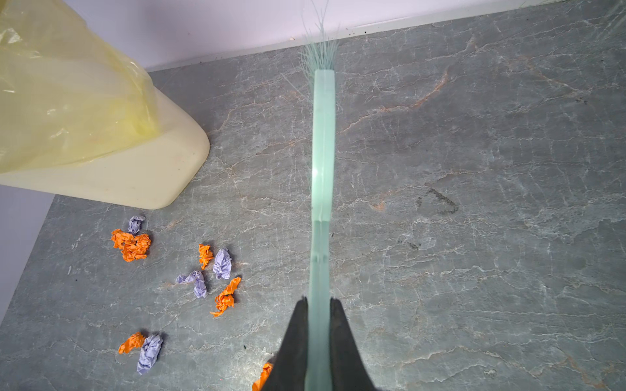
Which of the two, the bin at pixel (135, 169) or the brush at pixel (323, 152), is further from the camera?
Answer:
bin
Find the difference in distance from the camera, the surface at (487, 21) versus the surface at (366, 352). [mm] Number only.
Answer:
73
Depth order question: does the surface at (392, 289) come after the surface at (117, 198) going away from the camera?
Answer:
No
